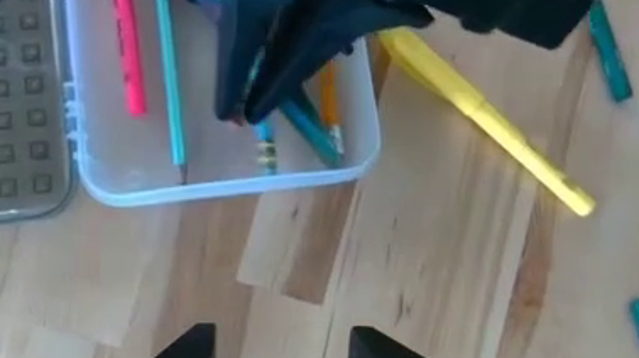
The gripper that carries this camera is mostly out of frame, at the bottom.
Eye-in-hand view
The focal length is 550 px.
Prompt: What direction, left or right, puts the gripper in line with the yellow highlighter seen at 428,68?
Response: right

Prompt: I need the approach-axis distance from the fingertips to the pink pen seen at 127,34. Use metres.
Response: ~0.191 metres

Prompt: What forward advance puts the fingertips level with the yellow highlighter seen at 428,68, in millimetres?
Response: ~185 millimetres

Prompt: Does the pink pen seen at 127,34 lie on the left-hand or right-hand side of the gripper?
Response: left

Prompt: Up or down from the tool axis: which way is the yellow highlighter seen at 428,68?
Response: up

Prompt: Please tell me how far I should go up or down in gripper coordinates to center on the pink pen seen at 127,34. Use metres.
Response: up by 0.068 metres

